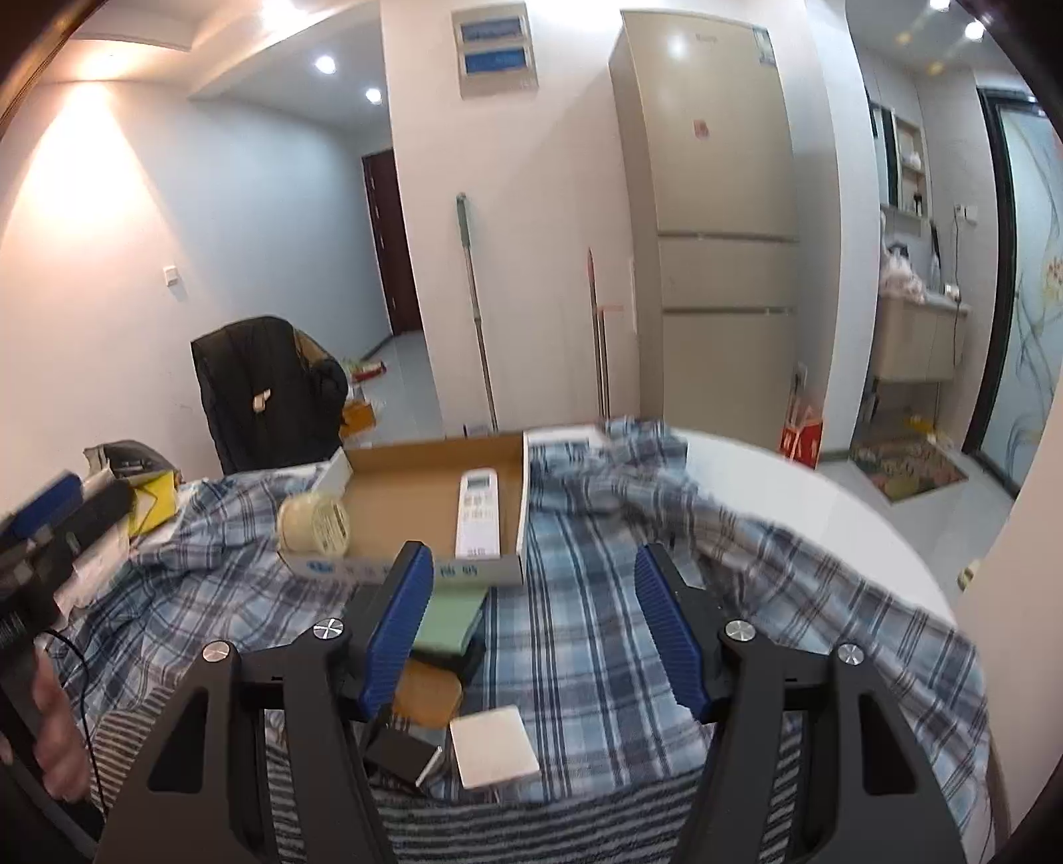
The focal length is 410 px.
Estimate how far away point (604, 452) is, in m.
0.46
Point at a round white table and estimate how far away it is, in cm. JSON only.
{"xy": [864, 532], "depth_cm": 30.6}
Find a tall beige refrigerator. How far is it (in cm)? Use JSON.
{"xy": [724, 219], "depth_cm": 101.4}
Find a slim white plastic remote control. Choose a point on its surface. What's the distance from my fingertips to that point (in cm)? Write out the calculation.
Where the fingertips would meet: pixel (533, 556), depth ~ 12.9 cm
Slim white plastic remote control: pixel (478, 512), depth ~ 39.1 cm
Ahead = object depth - fingertip depth = 39.1 - 12.9 = 26.2 cm
Right of the fingertips ~ -5.2 cm
Down from the fingertips ~ 2.9 cm
Distance = sqrt(ahead**2 + right**2 + down**2) = sqrt(26.2**2 + (-5.2)**2 + 2.9**2) = 26.9 cm
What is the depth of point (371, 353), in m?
3.79
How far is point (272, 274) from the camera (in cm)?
221.0
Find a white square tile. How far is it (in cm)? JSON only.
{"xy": [493, 746], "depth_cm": 19.0}
